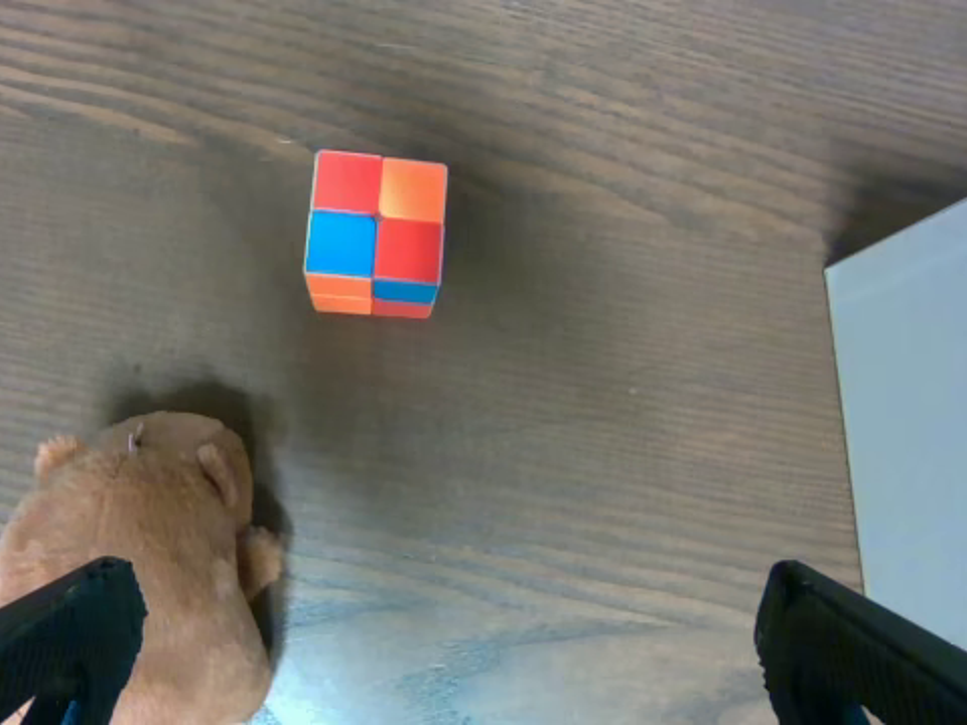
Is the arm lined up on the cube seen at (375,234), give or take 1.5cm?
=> No.
